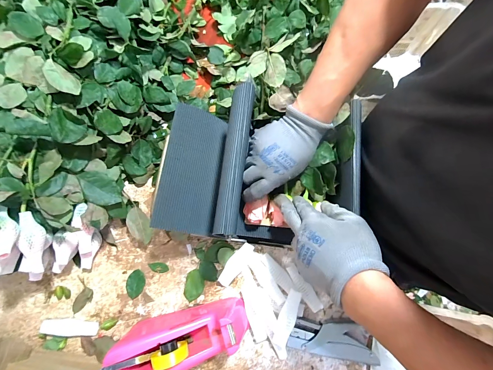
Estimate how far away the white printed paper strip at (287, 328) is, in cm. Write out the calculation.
Edge pixels: (295, 290), (278, 357)
Actual size ~ 11.8 cm
Size in the image = sqrt((295 - 278)**2 + (357 - 290)**2) = 69 px
Focal length ~ 260 px
Distance = focal length * actual size / size in the image = 260 * 11.8 / 69 = 44.5 cm
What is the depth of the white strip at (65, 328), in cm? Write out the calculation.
Edge pixels: (39, 327), (99, 327)
Actual size ~ 10.2 cm
Size in the image = 99 - 39 = 60 px
Distance = focal length * actual size / size in the image = 260 * 10.2 / 60 = 44.2 cm
